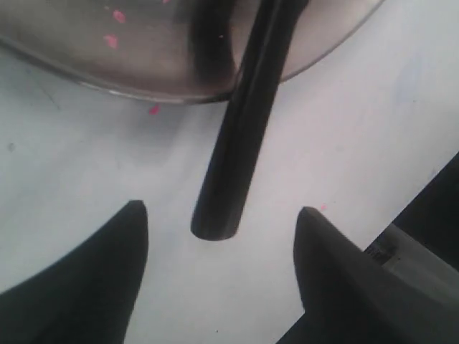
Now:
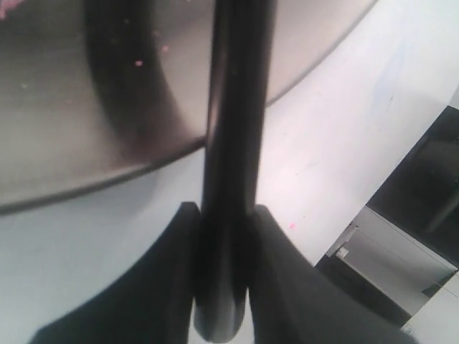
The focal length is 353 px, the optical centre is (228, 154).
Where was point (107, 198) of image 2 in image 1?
[195, 130]
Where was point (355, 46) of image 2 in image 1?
[375, 48]
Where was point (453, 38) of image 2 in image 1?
out of view
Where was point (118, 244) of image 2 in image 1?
[197, 167]
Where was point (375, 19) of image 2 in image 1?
[392, 28]
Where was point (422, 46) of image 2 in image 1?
[445, 55]
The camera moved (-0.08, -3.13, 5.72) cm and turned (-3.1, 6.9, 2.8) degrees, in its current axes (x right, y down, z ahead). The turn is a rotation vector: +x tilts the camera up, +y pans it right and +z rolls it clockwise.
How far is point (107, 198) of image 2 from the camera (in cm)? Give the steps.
Match in image 1: (195, 130)
Lens distortion: small
Without the rotation = (195, 130) rotated by (3.1, -6.9, -2.8) degrees = (149, 113)
Disparity in y = 113 - 198 = -85 px
Pixels from centre = 113 - 154 = -41 px
Depth = (focal length * move down - pixels from centre * move ahead) / disparity = (353 * (-3.13) - (-41) * 5.72) / (-85) = (-1104.89 - (-234.52)) / (-85) = -870.37 / (-85) = 10.2 cm
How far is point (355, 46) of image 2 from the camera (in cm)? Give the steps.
Match in image 1: (375, 48)
Lens distortion: small
Without the rotation = (375, 48) rotated by (3.1, -6.9, -2.8) degrees = (324, 26)
Disparity in x = 324 - 355 = -31 px
Pixels from centre = 324 - 228 = 96 px
Depth = (focal length * move right - pixels from centre * move ahead) / disparity = (353 * (-0.08) - 96 * 5.72) / (-31) = (-28.24 - 549.12) / (-31) = -577.36 / (-31) = 18.6 cm
